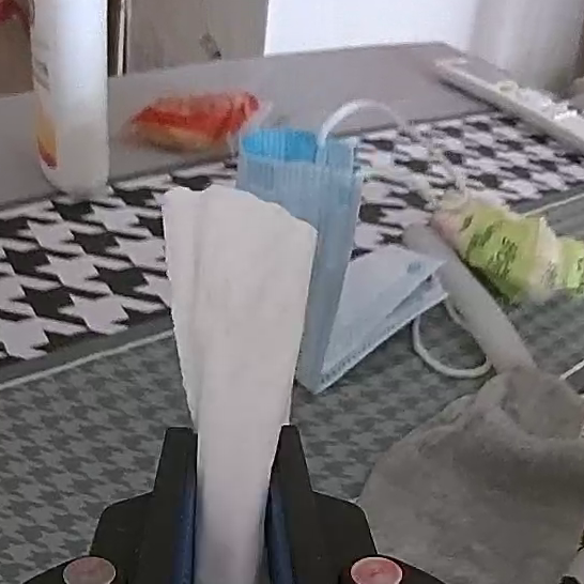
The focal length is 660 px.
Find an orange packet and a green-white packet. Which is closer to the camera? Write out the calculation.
Orange packet: at (197, 119), depth ≈ 40.0 cm
Green-white packet: at (512, 248), depth ≈ 29.3 cm
Depths: 29.3 < 40.0
Closer: green-white packet
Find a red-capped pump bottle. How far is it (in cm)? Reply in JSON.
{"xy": [68, 34], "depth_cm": 30.3}
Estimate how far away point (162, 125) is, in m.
0.401
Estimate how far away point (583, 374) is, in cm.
26.4
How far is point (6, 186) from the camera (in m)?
0.364
